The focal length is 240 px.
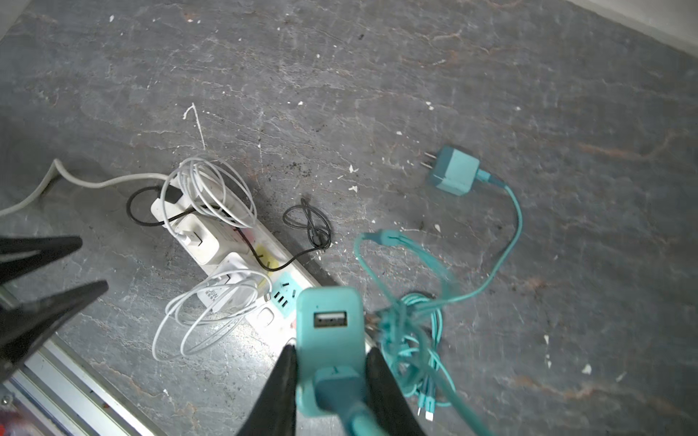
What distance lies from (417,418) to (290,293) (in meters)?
0.192

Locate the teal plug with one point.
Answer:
[332,305]

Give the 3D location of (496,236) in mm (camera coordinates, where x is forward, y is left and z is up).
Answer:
(290, -194, -21)

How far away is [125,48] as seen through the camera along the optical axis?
0.368 meters

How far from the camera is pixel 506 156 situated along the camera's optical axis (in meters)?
0.302

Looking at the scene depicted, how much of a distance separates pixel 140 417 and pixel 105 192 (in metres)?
0.274

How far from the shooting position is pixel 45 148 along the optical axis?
35.5 centimetres

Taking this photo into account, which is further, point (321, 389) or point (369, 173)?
point (369, 173)

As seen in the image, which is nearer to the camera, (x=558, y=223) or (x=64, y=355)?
(x=558, y=223)

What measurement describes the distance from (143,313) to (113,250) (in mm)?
91

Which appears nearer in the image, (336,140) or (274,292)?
(274,292)

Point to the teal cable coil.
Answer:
(415,340)

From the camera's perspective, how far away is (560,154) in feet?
0.975

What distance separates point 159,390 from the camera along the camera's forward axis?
0.295 m

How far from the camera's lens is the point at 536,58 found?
1.037 ft

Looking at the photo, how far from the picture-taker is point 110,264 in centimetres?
32.2

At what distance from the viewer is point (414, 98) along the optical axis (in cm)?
32.1

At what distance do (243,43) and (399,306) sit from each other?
39.7 centimetres

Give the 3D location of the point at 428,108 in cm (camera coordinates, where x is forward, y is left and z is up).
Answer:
(31.8, -12.3, 13.3)
